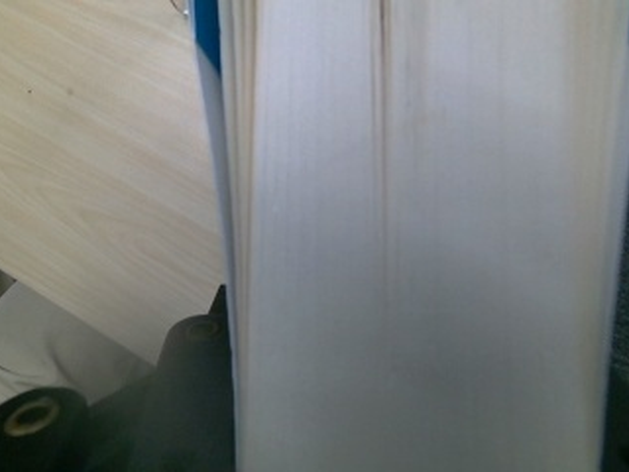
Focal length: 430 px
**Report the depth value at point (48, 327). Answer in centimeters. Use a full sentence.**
Point (48, 327) lies at roughly 39.7 cm from the camera.

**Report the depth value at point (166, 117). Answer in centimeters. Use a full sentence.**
Point (166, 117) lies at roughly 33.1 cm from the camera.

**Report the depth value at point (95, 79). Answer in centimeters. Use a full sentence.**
Point (95, 79) lies at roughly 33.9 cm from the camera.

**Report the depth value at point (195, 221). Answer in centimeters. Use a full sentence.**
Point (195, 221) lies at roughly 32.3 cm from the camera.

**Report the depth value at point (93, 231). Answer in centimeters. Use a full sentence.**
Point (93, 231) lies at roughly 33.1 cm from the camera.

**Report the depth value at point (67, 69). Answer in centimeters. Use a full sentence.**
Point (67, 69) lies at roughly 34.2 cm from the camera.

